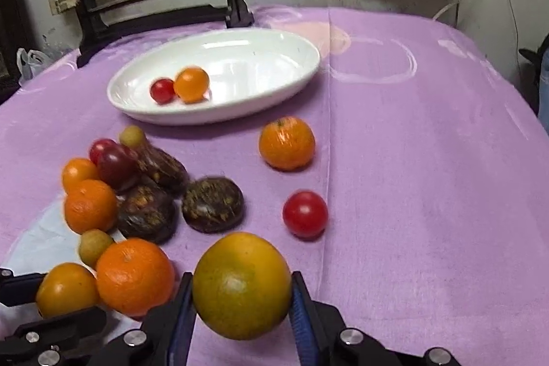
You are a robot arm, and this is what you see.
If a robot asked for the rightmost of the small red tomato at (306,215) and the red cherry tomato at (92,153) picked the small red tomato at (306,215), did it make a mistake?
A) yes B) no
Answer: B) no
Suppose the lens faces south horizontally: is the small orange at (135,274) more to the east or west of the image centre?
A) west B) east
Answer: B) east
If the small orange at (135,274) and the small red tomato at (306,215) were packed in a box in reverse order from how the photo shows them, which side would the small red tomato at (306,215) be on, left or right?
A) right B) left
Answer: B) left
